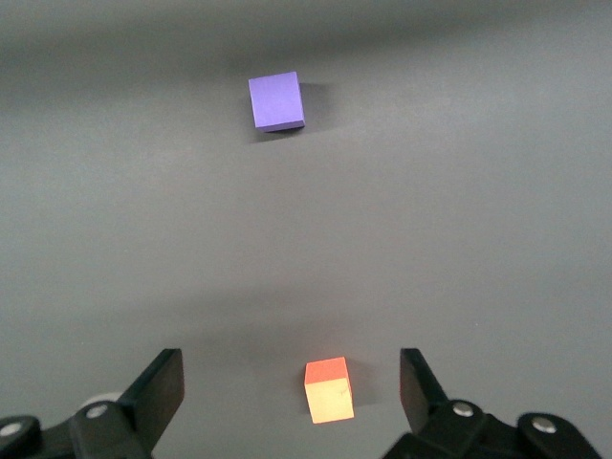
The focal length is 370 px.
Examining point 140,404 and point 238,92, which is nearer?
point 140,404

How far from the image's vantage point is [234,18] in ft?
1.65

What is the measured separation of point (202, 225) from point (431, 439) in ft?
1.63

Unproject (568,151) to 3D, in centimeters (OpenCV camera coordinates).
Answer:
(36.2, -11.1, 51.0)

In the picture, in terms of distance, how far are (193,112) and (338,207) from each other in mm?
247

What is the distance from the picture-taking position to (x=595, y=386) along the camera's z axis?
0.56 meters

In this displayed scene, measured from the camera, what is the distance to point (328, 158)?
0.53 metres

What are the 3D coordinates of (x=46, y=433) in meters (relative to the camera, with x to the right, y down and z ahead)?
(-0.076, 0.059, 0.107)

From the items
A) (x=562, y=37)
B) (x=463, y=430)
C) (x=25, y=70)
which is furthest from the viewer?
(x=25, y=70)

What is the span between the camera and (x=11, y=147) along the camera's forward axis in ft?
1.78

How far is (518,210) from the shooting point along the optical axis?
0.53 metres

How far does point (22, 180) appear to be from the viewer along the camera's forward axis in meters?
0.55

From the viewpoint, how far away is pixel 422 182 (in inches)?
20.69

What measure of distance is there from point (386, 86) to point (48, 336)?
64.7 centimetres

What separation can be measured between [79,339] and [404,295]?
1.694 feet

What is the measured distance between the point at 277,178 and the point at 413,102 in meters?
0.22

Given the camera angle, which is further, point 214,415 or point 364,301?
point 214,415

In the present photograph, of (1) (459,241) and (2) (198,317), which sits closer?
(1) (459,241)

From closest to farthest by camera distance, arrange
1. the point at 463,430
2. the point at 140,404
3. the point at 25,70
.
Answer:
the point at 463,430 → the point at 140,404 → the point at 25,70

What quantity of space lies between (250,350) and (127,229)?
0.861 feet

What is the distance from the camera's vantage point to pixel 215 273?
0.56 m

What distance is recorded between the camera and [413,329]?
0.56 metres

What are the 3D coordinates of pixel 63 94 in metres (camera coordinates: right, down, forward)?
(-0.353, -0.197, 0.528)
